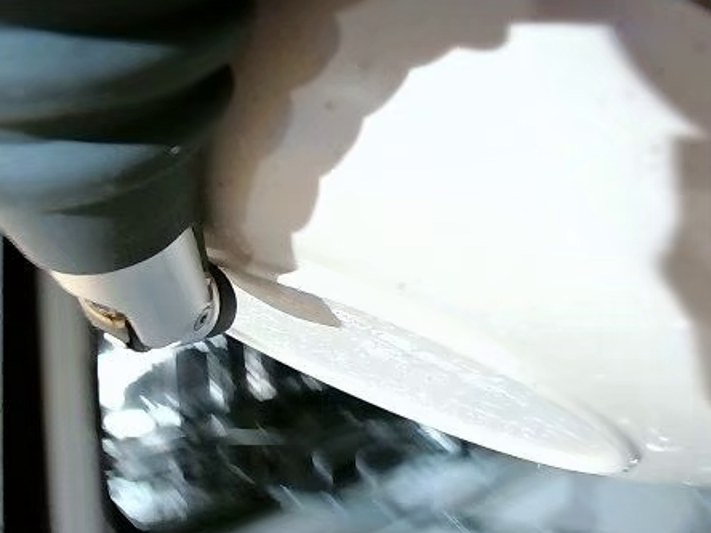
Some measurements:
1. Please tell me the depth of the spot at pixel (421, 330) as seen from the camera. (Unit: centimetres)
approx. 9.3 centimetres
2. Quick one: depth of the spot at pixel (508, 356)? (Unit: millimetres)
approx. 92 millimetres
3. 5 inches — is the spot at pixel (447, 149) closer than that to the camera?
yes
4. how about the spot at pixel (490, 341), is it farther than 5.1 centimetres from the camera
yes
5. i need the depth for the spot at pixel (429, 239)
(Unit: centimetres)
approx. 8.5 centimetres
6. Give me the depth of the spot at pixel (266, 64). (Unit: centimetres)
approx. 7.1 centimetres
